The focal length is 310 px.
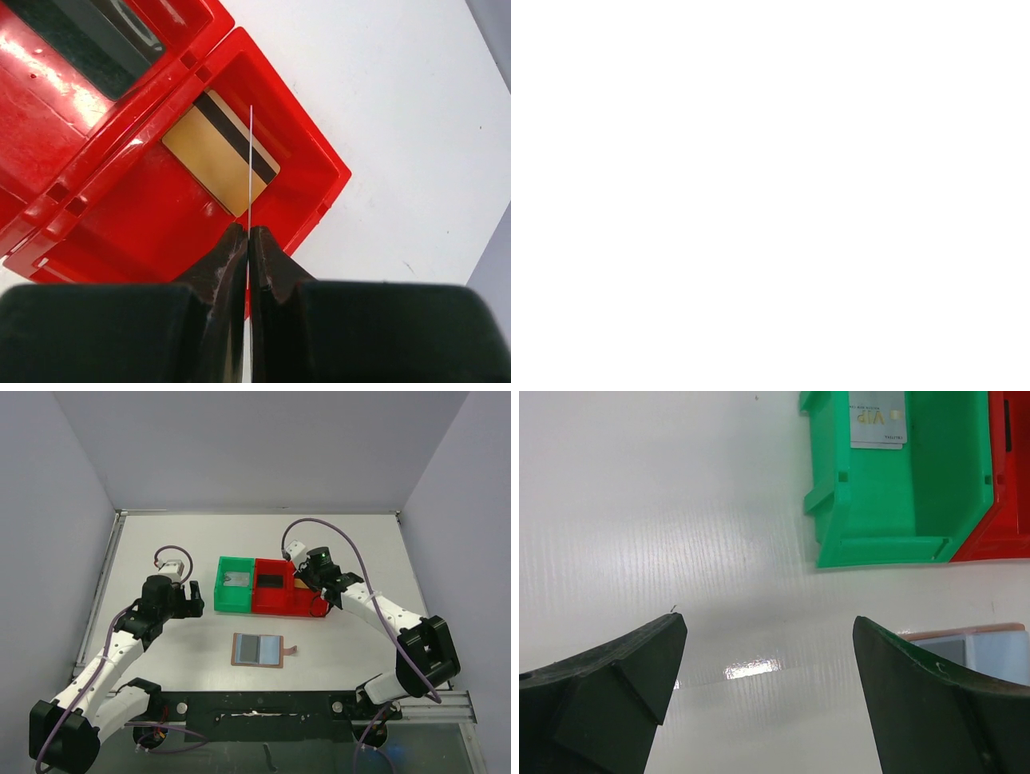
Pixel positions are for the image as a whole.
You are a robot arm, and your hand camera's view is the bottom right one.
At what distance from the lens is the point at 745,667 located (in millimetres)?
266

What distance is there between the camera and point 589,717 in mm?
76

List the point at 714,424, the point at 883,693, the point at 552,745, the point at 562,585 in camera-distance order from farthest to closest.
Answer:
the point at 714,424
the point at 562,585
the point at 883,693
the point at 552,745

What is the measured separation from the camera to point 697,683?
258 millimetres

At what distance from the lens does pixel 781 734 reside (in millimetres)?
272

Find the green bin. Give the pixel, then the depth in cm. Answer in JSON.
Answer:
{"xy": [895, 517], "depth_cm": 29.4}

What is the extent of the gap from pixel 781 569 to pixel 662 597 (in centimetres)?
10.2

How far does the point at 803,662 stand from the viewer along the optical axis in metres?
0.276

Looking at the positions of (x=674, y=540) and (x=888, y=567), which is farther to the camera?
(x=888, y=567)

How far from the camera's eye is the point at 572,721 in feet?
0.228

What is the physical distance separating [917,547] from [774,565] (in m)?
0.118

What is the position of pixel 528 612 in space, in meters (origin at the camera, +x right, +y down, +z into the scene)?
(-0.190, 0.020, 0.235)

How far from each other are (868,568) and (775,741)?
0.175m

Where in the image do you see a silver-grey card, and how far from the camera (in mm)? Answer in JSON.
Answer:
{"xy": [878, 419], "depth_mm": 287}

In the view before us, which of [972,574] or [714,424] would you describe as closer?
[714,424]

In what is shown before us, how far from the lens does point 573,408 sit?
24.3cm

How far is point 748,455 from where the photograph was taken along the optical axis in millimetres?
269

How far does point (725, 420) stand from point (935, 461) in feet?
0.605

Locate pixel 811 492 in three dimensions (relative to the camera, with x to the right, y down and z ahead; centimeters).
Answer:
(2.8, -7.6, 25.6)
